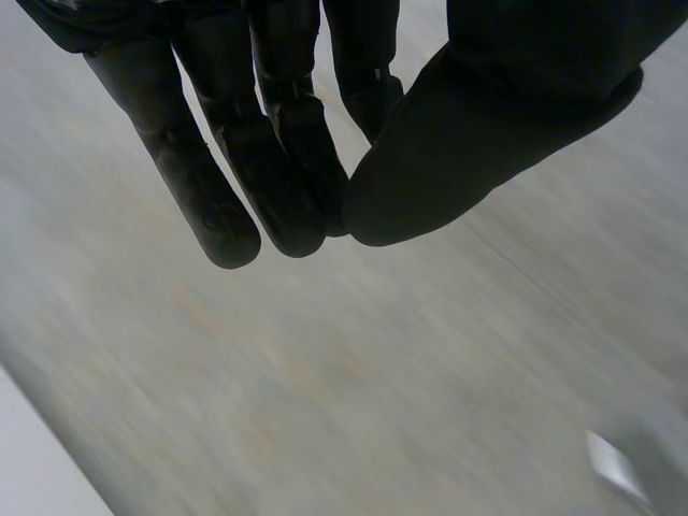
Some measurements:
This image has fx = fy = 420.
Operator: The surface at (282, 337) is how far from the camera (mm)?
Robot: About 542 mm
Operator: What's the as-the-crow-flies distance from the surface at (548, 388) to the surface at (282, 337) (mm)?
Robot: About 337 mm
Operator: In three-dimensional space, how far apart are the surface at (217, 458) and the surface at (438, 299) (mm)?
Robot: About 336 mm
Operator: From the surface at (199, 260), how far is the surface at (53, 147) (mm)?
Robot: About 294 mm
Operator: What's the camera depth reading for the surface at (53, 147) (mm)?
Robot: About 620 mm
